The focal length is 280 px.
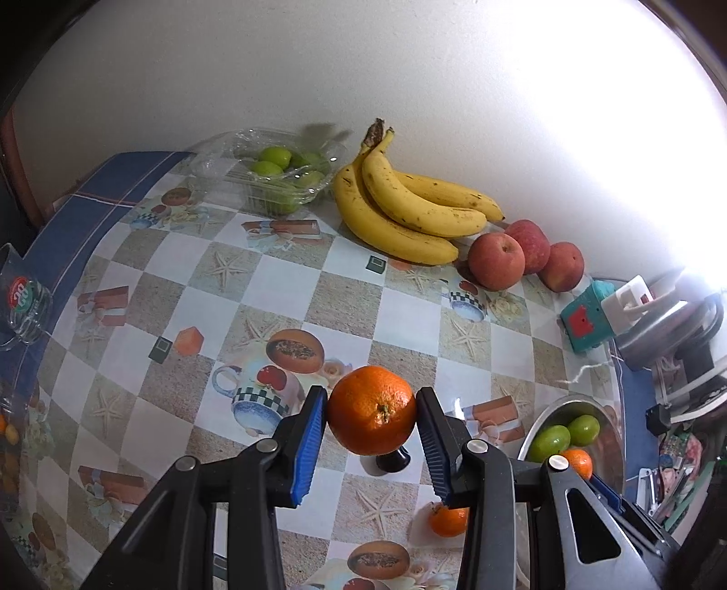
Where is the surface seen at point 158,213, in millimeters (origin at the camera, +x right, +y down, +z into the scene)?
(-281, -143, 277)

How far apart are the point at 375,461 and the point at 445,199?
0.959ft

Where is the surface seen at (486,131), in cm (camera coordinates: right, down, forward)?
(16.1, -25.6, 29.1)

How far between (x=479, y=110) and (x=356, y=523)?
476 mm

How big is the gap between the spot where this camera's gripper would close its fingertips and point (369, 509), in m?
0.132

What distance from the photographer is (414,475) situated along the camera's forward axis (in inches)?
8.24

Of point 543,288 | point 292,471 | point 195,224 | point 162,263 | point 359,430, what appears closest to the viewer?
point 292,471

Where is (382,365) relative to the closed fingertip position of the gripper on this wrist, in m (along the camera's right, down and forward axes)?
(0.013, 0.006, 0.120)

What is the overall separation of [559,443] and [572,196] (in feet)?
1.196

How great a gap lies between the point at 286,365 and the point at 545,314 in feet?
1.114

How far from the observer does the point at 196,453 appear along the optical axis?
17.7cm

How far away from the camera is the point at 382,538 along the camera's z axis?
0.580 ft

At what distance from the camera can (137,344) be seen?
202mm

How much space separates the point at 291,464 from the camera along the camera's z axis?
0.224 ft

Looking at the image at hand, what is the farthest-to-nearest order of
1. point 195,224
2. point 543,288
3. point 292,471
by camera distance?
point 543,288
point 195,224
point 292,471

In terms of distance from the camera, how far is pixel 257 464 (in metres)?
0.065

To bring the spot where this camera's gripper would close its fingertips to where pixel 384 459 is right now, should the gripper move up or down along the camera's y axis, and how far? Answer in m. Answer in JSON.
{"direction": "down", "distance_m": 0.074}

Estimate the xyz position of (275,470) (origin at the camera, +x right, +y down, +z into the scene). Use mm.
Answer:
(-26, 43, 68)

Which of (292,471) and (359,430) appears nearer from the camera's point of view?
(292,471)

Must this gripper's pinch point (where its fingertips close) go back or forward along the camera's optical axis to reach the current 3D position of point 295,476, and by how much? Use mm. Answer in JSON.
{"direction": "back", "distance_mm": 65}

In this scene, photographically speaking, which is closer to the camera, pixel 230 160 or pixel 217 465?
pixel 217 465

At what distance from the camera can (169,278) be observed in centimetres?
23.9

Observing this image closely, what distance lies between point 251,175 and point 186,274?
13.0 centimetres

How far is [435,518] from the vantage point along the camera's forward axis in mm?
176

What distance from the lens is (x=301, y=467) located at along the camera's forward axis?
70 millimetres

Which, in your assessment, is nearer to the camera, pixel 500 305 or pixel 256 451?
pixel 256 451

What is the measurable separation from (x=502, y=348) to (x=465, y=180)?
0.243 meters
